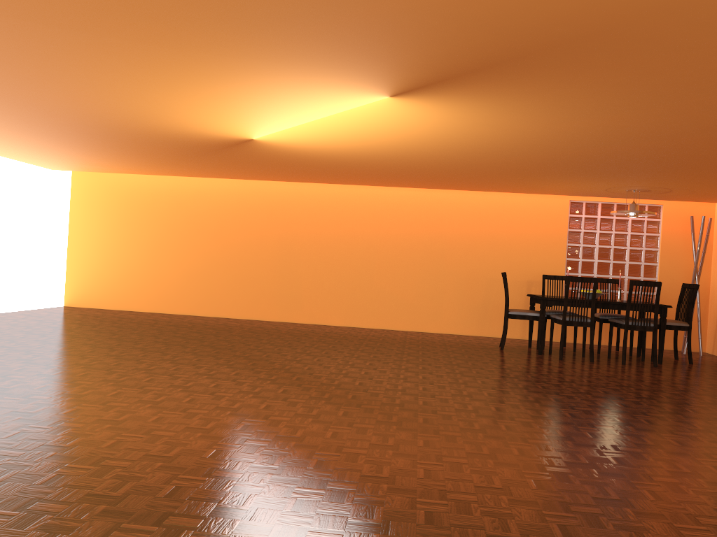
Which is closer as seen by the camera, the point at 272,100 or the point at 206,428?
the point at 206,428

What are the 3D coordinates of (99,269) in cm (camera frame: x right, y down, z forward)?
(-335, 1, 805)

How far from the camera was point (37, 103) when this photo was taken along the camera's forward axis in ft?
13.4

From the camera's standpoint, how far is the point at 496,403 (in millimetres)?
3741

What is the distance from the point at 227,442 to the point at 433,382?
1.99 meters

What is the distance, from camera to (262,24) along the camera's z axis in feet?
8.04

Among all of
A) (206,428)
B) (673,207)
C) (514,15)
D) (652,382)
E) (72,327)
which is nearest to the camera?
(514,15)

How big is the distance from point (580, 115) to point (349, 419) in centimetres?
214

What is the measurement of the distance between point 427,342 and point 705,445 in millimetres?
3628

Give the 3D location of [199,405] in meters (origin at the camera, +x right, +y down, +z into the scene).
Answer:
(-0.83, 0.72, 3.25)

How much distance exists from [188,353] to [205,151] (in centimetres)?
185

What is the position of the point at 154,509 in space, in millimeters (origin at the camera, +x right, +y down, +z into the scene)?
(-626, 740, 1905)

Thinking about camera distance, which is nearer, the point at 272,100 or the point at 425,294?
the point at 272,100

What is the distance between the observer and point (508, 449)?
278cm

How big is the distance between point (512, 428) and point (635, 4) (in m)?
2.03

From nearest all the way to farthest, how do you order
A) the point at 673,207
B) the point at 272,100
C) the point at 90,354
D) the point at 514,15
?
the point at 514,15 < the point at 272,100 < the point at 90,354 < the point at 673,207

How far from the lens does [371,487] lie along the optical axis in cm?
221

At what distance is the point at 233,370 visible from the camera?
14.1ft

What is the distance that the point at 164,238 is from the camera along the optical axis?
796cm

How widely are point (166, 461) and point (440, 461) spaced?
1085 mm

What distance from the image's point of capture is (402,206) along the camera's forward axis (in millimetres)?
7665

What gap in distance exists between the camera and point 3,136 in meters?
5.45

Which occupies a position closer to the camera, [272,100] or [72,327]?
[272,100]
